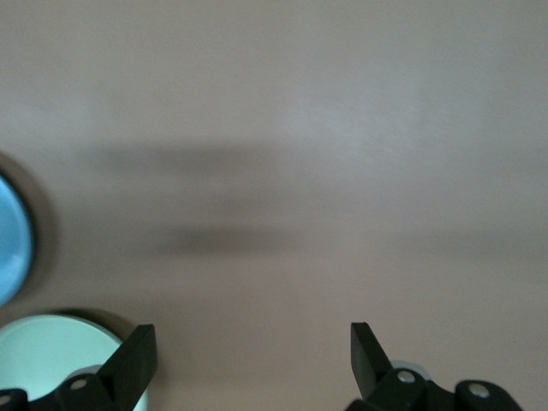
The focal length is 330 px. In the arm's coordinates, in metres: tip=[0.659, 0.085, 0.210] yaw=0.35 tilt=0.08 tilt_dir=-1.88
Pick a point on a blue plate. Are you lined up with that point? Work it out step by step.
Blue plate: pixel (10, 240)
Going straight down, the gripper lands at: (274, 226)
Gap right in the picture: about -0.300 m
Gap up in the picture: about -0.014 m
Picture right, in the arm's axes = (cos(yaw), sin(yaw)) = (cos(0.35), sin(0.35)) = (0.939, 0.343)
Picture up, in the arm's axes = (-sin(yaw), cos(yaw)) = (-0.343, 0.939)
Move = gap right * picture right + gap up * picture up = -0.300 * (0.939, 0.343) + (-0.014) * (-0.343, 0.939) = (-0.277, -0.116) m
New position = tip + move = (0.659, 0.085) + (-0.277, -0.116) = (0.382, -0.031) m
Distance to move = sqrt((-0.277)^2 + (-0.116)^2) = 0.300 m
Lined up (within 0.02 m)? 0.300 >= 0.02, so no
